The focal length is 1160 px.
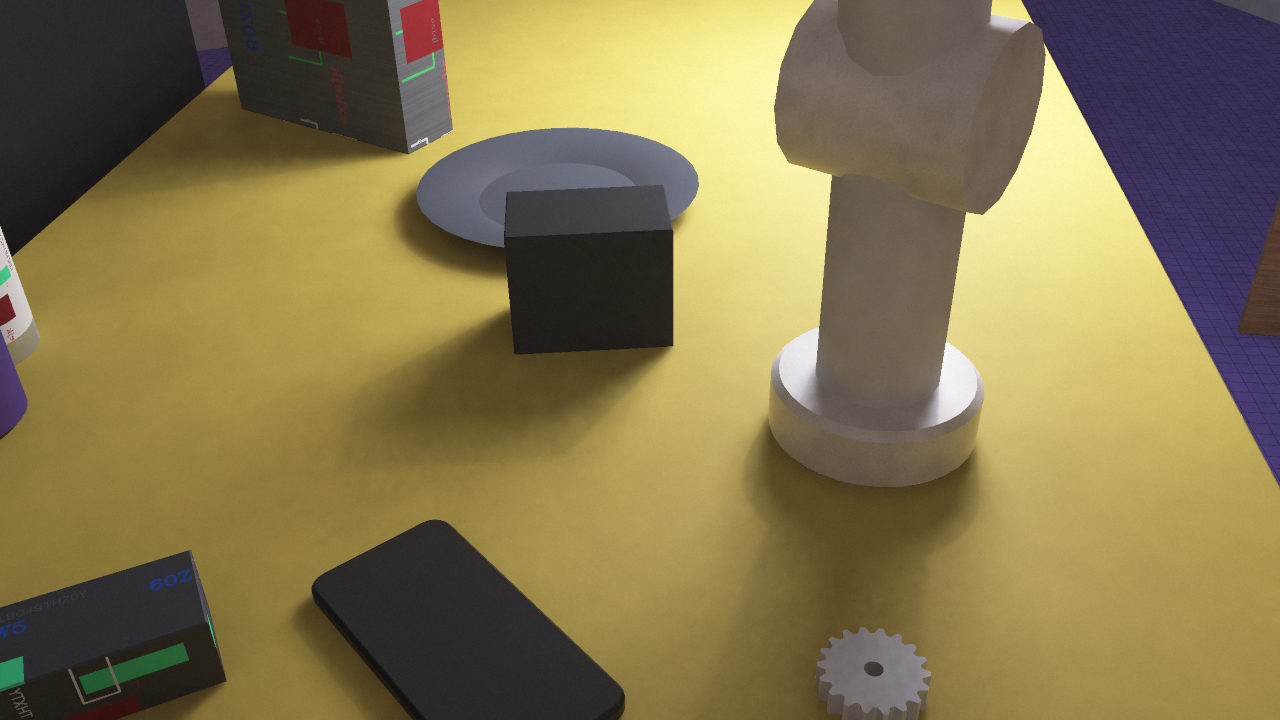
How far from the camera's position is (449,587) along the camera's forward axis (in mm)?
507

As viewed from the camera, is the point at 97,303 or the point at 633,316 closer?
the point at 633,316

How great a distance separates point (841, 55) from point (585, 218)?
20.5 cm

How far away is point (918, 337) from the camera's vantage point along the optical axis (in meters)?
0.545

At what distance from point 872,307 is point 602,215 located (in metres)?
0.181

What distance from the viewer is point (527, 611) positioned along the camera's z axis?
1.623 ft

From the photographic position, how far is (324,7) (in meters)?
0.883

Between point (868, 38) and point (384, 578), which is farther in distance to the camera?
point (384, 578)

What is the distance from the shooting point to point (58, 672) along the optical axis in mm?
437

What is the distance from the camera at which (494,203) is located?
2.720 feet

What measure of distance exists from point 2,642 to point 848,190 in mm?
392

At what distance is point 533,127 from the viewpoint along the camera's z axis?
954 millimetres

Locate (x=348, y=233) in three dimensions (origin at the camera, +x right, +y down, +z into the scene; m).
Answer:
(-0.202, -0.088, 0.803)

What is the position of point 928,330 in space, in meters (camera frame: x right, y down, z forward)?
(0.136, -0.014, 0.546)

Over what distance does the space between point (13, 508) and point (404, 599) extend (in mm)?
218

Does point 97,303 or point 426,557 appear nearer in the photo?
point 426,557

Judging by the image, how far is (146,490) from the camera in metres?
0.578
